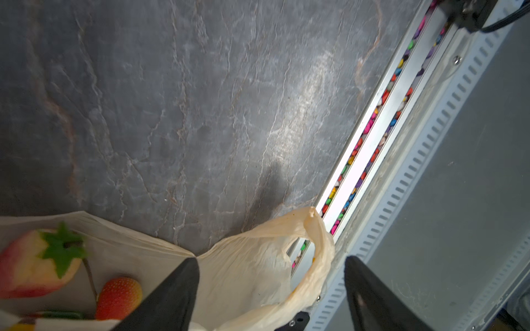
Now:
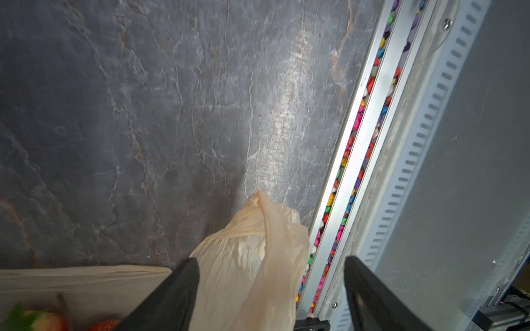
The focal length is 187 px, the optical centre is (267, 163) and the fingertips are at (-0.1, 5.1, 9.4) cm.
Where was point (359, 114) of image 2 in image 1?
[371, 120]
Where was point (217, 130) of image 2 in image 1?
[251, 101]
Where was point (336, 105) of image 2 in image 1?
[354, 106]
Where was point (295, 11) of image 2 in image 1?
[335, 19]
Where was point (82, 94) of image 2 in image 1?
[153, 42]
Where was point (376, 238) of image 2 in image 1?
[366, 241]
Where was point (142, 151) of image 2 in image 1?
[186, 102]
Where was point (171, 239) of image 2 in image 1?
[189, 189]
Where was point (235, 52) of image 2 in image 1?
[281, 39]
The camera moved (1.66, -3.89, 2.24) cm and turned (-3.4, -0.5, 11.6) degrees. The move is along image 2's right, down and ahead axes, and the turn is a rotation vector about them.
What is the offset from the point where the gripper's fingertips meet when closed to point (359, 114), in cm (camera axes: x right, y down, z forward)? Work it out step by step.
Same point in image 1: (371, 120)
Lens distortion: small
Corrected for the turn = (371, 120) rotated by (3.4, 0.5, -11.6) degrees = (363, 87)
Parallax in y = 87 - 114 = -27 px
Pixels from centre = 87 - 163 = -76 px
Depth = (focal length * move down - pixels from centre * move ahead) / parallax = (187 * (-3.89) - (-76) * 2.24) / (-27) = (-727.43 - (-170.24)) / (-27) = -557.19 / (-27) = 20.6 cm
Right of the camera ≈ 10.2 cm
Down from the camera ≈ -5.0 cm
From the fingertips = (right, down, depth) - fingertips = (10.2, -5.0, 20.6) - (-0.1, 5.1, 9.4) = (10.3, -10.1, 11.2) cm
Between the fingers? no
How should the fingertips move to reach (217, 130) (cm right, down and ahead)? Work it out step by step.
Same point in image 1: (251, 101)
Lens distortion: small
Corrected for the turn = (251, 101) rotated by (3.4, 0.5, -11.6) degrees = (239, 93)
Parallax in y = 93 - 130 = -37 px
Pixels from centre = 93 - 163 = -70 px
Depth = (focal length * move down - pixels from centre * move ahead) / parallax = (187 * (-3.89) - (-70) * 2.24) / (-37) = (-727.43 - (-156.8)) / (-37) = -570.63 / (-37) = 15.4 cm
Right of the camera ≈ -4.1 cm
Down from the camera ≈ -2.5 cm
From the fingertips = (right, down, depth) - fingertips = (-4.1, -2.5, 15.4) - (-0.1, 5.1, 9.4) = (-4.0, -7.6, 6.0) cm
Between the fingers? no
